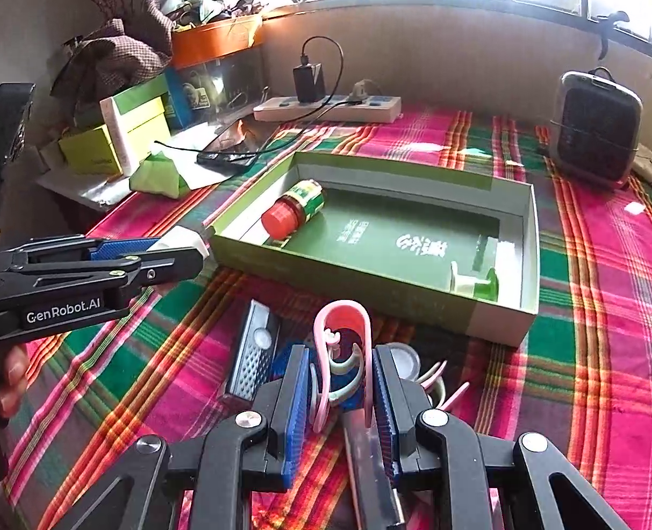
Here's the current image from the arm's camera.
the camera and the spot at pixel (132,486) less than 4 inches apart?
yes
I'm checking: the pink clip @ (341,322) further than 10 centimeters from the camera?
yes
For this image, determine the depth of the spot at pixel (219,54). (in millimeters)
532 millimeters
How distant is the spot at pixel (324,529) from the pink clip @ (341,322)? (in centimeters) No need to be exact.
10 centimeters
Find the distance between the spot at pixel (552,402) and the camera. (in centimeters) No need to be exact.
15 centimeters
